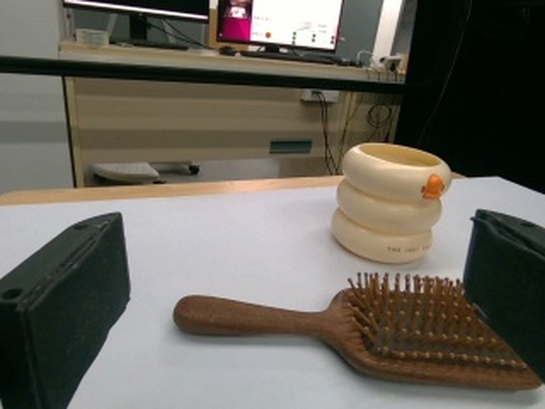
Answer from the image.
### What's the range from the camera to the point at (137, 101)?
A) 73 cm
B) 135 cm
B)

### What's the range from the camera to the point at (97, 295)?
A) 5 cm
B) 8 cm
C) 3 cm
B)

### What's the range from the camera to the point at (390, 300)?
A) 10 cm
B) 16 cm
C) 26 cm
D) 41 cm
C)

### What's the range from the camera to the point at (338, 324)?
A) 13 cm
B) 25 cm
B)

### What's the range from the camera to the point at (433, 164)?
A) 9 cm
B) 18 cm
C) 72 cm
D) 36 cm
D)

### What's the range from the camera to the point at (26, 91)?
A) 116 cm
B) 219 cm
A)

